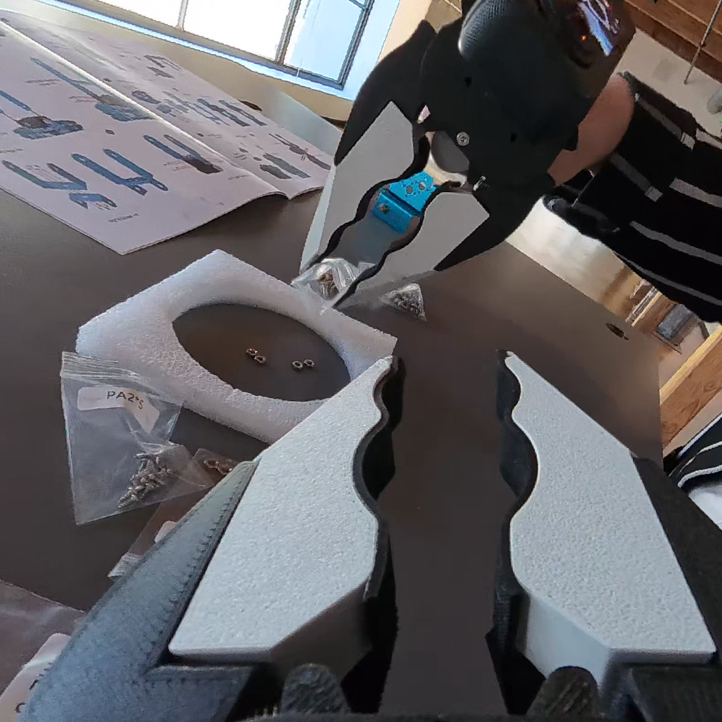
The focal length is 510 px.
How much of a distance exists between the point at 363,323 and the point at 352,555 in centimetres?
24.7

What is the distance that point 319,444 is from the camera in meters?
0.101

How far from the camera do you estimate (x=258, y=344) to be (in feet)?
0.927

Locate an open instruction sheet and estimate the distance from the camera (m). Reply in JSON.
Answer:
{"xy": [46, 115], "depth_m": 0.384}

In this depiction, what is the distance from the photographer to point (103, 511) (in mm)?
174

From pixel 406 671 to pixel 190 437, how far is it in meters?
0.120

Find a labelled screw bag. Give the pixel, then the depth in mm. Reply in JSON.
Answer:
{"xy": [124, 448], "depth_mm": 186}

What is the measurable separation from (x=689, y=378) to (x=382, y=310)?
246.4cm

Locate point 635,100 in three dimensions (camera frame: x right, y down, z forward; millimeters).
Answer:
(155, -146, 273)

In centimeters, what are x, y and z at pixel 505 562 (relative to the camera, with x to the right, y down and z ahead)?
(2.2, 3.0, 7.0)

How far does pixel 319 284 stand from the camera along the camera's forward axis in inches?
11.36

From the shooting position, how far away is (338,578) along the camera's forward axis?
7.2 centimetres

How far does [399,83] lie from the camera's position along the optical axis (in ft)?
0.780

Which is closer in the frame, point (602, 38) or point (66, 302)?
point (602, 38)

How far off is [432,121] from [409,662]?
8.91 inches

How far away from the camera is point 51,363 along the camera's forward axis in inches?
8.65

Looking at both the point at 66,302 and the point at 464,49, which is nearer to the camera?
the point at 464,49

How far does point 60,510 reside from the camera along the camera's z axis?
171mm
